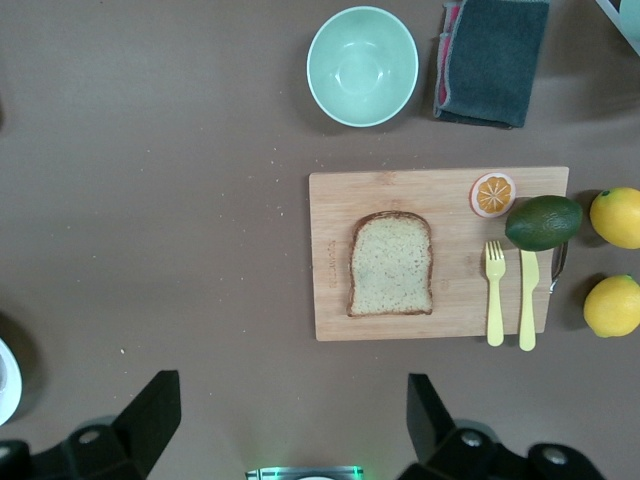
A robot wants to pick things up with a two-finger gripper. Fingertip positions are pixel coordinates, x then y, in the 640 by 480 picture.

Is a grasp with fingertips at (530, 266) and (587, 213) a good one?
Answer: No

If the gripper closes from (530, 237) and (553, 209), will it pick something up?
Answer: No

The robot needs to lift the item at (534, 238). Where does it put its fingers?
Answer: [[519, 254], [565, 192]]

